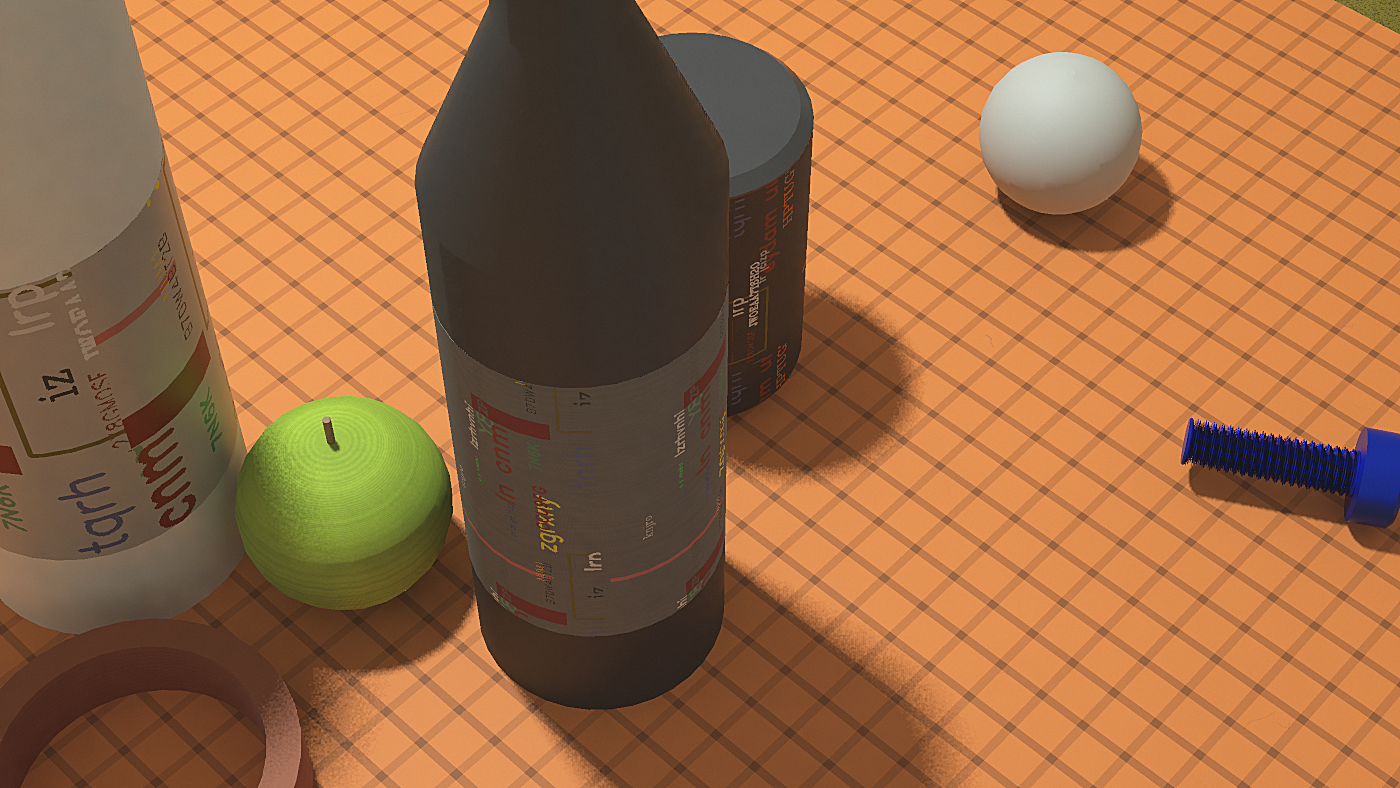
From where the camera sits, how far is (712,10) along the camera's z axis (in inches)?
32.71

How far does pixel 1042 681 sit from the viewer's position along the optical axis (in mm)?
635

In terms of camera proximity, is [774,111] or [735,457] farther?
[735,457]

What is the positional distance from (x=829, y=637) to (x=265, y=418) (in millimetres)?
203

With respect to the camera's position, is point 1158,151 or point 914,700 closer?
point 914,700

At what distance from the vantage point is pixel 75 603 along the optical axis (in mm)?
632

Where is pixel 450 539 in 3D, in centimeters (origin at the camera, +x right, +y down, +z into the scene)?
(-7.9, 4.6, 66.8)

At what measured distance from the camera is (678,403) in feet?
1.747

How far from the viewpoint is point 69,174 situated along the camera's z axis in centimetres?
51.3

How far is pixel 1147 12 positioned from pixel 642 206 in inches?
16.16

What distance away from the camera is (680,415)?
537mm

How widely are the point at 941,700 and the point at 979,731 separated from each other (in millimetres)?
15

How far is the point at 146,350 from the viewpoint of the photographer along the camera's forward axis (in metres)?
0.571

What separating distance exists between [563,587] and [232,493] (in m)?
0.126

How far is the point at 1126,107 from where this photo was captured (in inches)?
28.56

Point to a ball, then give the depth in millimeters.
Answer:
(1060, 133), 717 millimeters

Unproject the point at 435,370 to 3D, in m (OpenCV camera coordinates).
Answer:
(-0.089, -0.008, 0.713)
